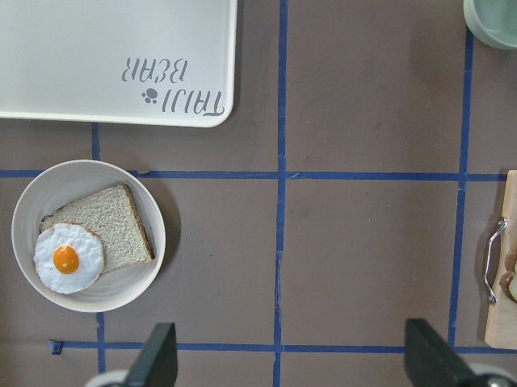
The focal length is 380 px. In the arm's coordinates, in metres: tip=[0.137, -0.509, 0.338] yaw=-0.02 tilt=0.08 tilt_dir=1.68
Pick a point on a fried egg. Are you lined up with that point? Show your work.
Fried egg: at (69, 257)
Spot straight below the gripper: (273, 227)
Offset right in the image ≈ -0.260 m
Offset up in the image ≈ -0.028 m
Image right, in the arm's axes = (cos(yaw), sin(yaw)) = (cos(-0.02), sin(-0.02)) = (1.000, -0.020)
Image up, in the arm's axes = (-sin(yaw), cos(yaw)) = (0.020, 1.000)
Move = offset right × image right + offset up × image up = -0.260 × (1.000, -0.020) + (-0.028) × (0.020, 1.000) = (-0.261, -0.023) m
Target = tip + move = (0.137, -0.509) + (-0.261, -0.023) = (-0.124, -0.532) m
Length of the move = √((-0.261)² + (-0.023)²) = 0.262 m
Lined up (within 0.02 m)? 0.262 ≥ 0.02, so no
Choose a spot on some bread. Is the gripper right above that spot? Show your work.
Bread: at (108, 213)
Spot straight below the gripper: (273, 227)
Offset right in the image ≈ -0.212 m
Offset up in the image ≈ 0.027 m
Image right, in the arm's axes = (cos(yaw), sin(yaw)) = (cos(-0.02), sin(-0.02)) = (1.000, -0.020)
Image up, in the arm's axes = (-sin(yaw), cos(yaw)) = (0.020, 1.000)
Move = offset right × image right + offset up × image up = -0.212 × (1.000, -0.020) + 0.027 × (0.020, 1.000) = (-0.211, 0.031) m
Target = tip + move = (0.137, -0.509) + (-0.211, 0.031) = (-0.074, -0.478) m
Length of the move = √((-0.211)² + 0.031²) = 0.213 m
Lined up (within 0.02 m)? 0.213 ≥ 0.02, so no
